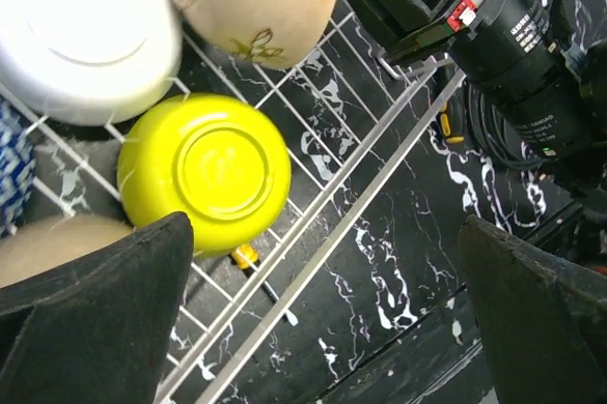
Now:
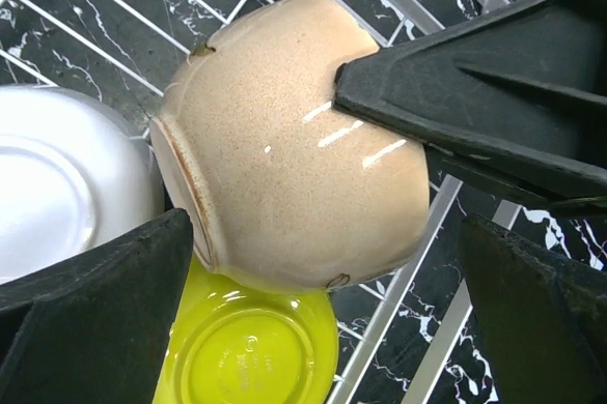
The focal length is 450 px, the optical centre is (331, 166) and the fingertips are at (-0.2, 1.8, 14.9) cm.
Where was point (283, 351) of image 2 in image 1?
[251, 165]
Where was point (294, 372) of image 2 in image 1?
[257, 182]
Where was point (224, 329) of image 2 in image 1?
[207, 136]
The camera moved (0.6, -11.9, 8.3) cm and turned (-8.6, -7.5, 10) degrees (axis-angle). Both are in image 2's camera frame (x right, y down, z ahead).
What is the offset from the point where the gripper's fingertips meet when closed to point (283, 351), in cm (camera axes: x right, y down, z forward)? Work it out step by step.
In image 1: (251, 165)
Lens distortion: small
Corrected for the turn = (251, 165) rotated by (8.6, 7.5, -10) degrees = (305, 106)
Parallax in y = 106 - 351 = -245 px
Pixels from centre = 106 - 166 = -60 px
Depth = (focal length * move down - pixels from centre * move ahead) / parallax = (450 * (-11.9) - (-60) * 8.3) / (-245) = (-5355 - (-498)) / (-245) = -4857 / (-245) = 19.8 cm
Right of the camera = (x - centre x) * depth / focal length = (283 - 331) * 19.8 / 450 = -2.1 cm
Down from the camera = (y - centre y) * depth / focal length = (351 - 166) * 19.8 / 450 = 8.1 cm
From the fingertips = (right, down, depth) - fingertips = (-2.1, 8.1, 19.8) - (-0.2, 1.8, 14.9) = (-1.9, 6.3, 4.9) cm
Between the fingers? no
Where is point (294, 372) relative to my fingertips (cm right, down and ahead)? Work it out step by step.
In image 1: (257, 182)
Lens distortion: small
Corrected for the turn = (257, 182) rotated by (8.6, 7.5, -10) degrees = (314, 122)
Parallax in y = 122 - 372 = -250 px
Pixels from centre = 122 - 166 = -44 px
Depth = (focal length * move down - pixels from centre * move ahead) / parallax = (450 * (-11.9) - (-44) * 8.3) / (-250) = (-5355 - (-365.2)) / (-250) = -4989.8 / (-250) = 20.0 cm
Right of the camera ≈ -1.7 cm
Down from the camera ≈ 9.3 cm
From the fingertips = (right, down, depth) - fingertips = (-1.7, 9.3, 20.0) - (-0.2, 1.8, 14.9) = (-1.5, 7.5, 5.1) cm
Between the fingers? no
